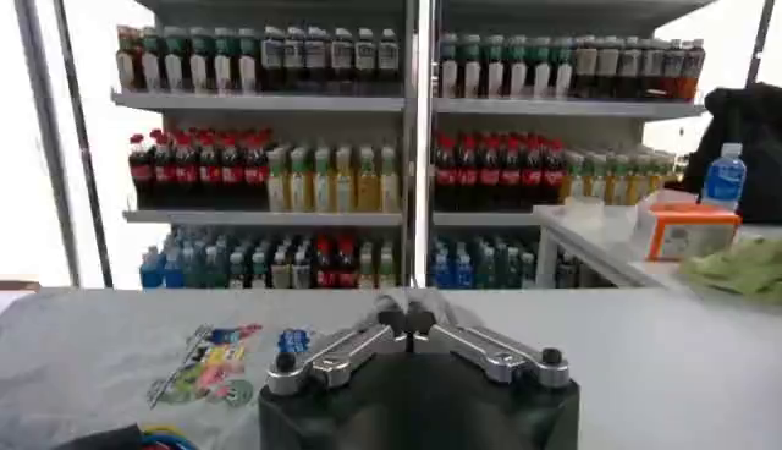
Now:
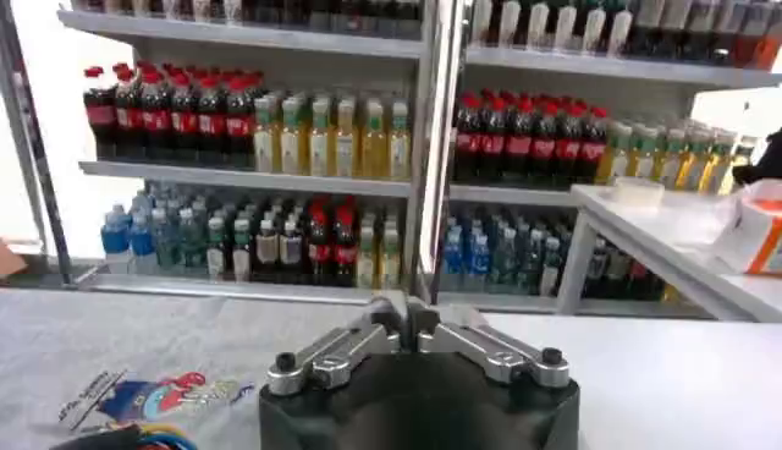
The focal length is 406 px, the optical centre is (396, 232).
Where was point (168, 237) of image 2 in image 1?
[196, 272]
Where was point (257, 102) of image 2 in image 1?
[269, 154]
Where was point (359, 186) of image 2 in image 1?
[357, 219]
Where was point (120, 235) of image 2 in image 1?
[155, 272]
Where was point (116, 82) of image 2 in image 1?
[154, 145]
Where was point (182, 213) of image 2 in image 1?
[208, 250]
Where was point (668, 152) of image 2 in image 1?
[617, 174]
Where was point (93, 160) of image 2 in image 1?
[134, 210]
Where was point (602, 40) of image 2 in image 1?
[550, 87]
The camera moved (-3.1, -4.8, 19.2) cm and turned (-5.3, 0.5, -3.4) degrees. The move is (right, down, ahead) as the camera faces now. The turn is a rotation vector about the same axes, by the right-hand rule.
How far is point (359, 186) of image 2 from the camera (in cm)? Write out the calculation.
Same point in image 1: (357, 219)
Lens distortion: small
With the camera's turn undone = (357, 219) rotated by (5.3, -0.5, 3.4) degrees = (355, 179)
Parallax in y = 179 − 186 = -7 px, too small to triangulate
Estimated depth ≈ 108.9 cm
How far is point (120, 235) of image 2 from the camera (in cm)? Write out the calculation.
Same point in image 1: (155, 272)
Lens distortion: small
With the camera's turn undone = (155, 272) rotated by (5.3, -0.5, 3.4) degrees = (150, 220)
Parallax in x = 150 − 120 = 30 px
Pixels from centre = 150 − 396 = -246 px
Depth = (focal length × move right − pixels from centre × move ahead) ÷ parallax = (406 × (-3.1) − (-246) × 19.2) ÷ 30 = (-1258.6 − (-4723.2)) ÷ 30 = 3464.6 ÷ 30 = 115.5 cm
